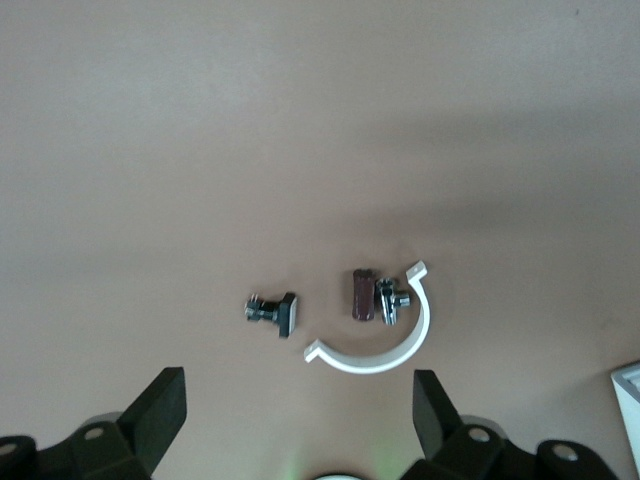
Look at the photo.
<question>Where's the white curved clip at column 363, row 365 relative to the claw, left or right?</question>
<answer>right</answer>
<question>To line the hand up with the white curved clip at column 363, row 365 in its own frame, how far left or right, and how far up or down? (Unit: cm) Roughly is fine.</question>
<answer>6 cm to the right; 13 cm down</answer>
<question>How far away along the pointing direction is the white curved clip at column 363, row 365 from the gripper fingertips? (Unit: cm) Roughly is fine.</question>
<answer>35 cm</answer>
